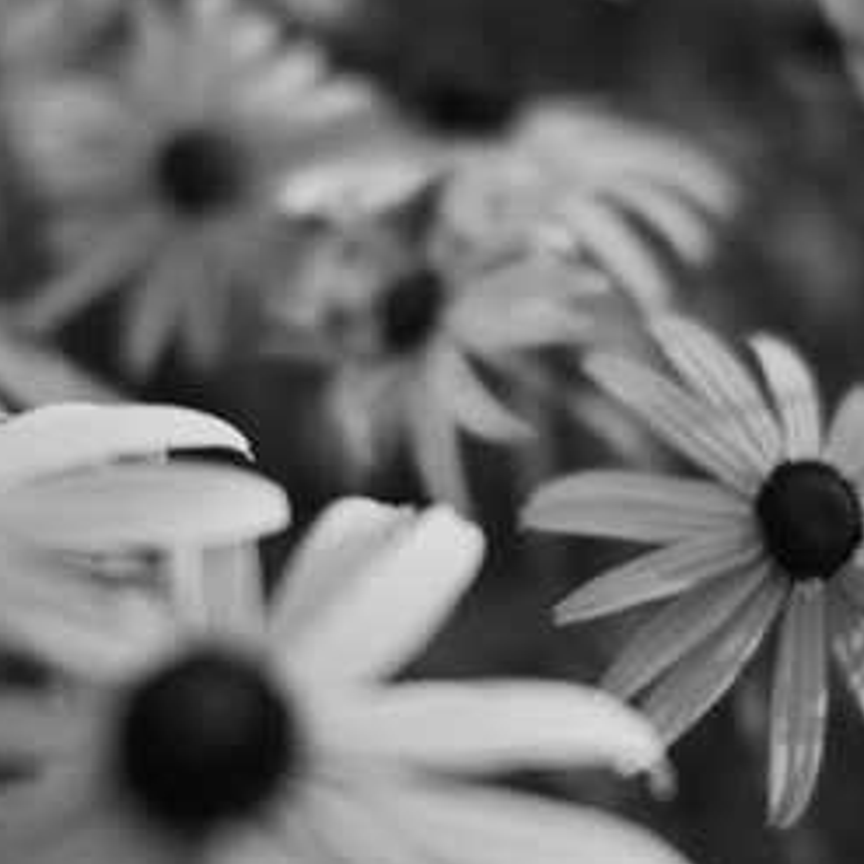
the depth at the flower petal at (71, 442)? 24.7 cm
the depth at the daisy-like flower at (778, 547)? 27.9 cm
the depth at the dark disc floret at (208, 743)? 21.2 cm
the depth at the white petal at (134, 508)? 23.3 cm
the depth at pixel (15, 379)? 34.4 cm
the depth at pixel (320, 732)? 22.0 cm
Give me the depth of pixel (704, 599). 27.8 cm
